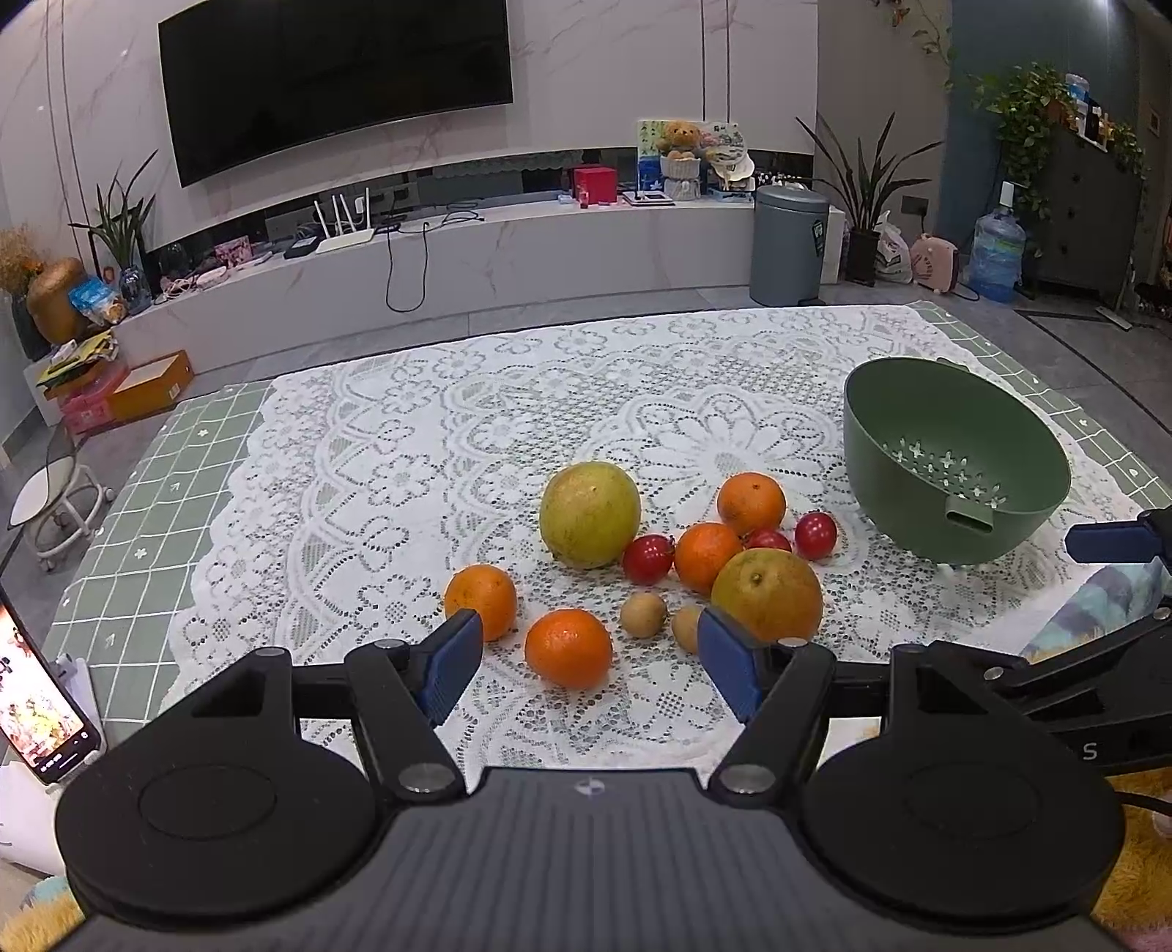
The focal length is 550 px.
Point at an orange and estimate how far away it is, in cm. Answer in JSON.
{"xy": [568, 649], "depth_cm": 27.4}
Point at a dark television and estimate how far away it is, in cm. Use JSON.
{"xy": [334, 81], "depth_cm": 127.7}
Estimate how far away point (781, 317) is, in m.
0.669
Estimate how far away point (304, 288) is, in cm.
157.3
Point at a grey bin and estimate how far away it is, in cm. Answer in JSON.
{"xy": [788, 246], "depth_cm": 157.7}
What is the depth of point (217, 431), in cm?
53.4
